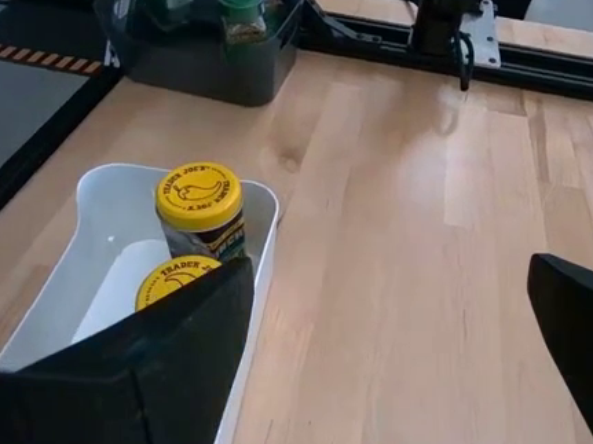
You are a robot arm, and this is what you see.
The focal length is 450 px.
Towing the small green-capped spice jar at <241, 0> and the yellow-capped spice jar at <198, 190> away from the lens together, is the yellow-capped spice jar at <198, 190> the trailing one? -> yes
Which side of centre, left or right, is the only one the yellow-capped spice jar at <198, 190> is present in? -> left
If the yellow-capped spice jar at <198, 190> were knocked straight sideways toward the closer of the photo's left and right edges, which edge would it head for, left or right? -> left
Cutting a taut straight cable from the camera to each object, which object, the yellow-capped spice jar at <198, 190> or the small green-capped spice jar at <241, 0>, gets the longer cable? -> the small green-capped spice jar
